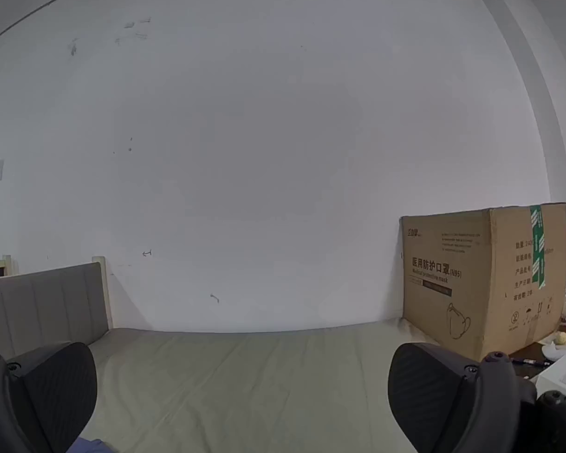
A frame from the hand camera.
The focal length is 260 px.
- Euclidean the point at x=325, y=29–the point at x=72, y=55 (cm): 168.0
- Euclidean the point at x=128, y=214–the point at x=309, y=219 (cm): 89.4
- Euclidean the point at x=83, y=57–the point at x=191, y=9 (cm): 79.1
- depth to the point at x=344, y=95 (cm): 122.6
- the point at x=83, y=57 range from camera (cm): 114.5
